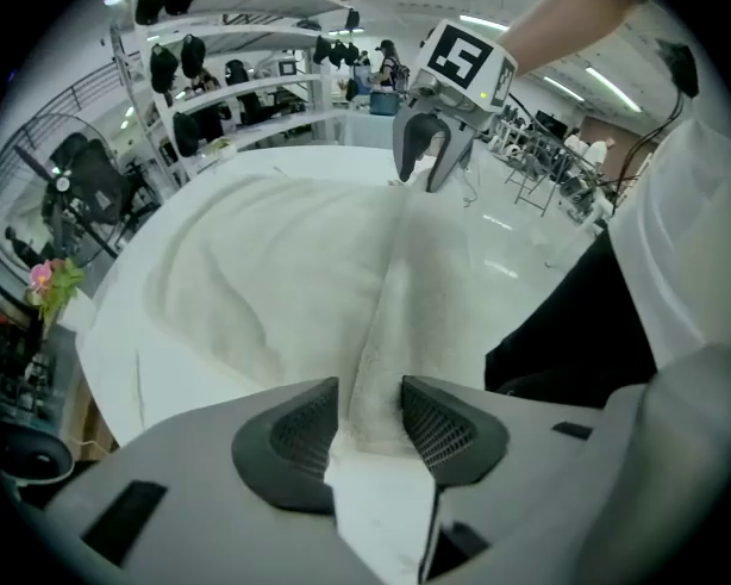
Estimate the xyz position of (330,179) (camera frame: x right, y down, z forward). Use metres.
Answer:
(-0.064, -0.202, 0.288)

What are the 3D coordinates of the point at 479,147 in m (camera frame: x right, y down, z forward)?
(2.345, -3.022, 2.721)

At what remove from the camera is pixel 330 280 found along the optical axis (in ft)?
0.567

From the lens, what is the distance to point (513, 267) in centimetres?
120.3

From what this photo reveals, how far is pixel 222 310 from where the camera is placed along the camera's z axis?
0.156 metres

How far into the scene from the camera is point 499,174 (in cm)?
206.5

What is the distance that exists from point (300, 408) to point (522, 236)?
2.150 meters

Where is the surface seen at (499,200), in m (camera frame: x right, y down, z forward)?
(1.573, -1.081, 1.679)

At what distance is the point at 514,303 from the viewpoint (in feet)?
3.415

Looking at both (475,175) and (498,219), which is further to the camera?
(475,175)

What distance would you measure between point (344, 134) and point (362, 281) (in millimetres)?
1742

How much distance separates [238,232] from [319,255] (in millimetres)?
139

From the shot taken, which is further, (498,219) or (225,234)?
(498,219)

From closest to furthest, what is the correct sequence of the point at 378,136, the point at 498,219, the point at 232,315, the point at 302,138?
1. the point at 232,315
2. the point at 378,136
3. the point at 498,219
4. the point at 302,138

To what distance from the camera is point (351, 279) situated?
0.569ft

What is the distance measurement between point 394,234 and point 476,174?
2.783 metres

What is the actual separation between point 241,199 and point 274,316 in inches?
10.29

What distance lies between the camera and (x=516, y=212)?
1588 mm

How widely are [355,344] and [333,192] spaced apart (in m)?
0.237

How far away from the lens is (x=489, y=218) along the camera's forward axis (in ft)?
4.921

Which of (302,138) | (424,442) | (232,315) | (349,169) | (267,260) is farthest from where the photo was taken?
(302,138)

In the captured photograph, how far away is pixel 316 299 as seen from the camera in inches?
6.39

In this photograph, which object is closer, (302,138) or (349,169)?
(349,169)
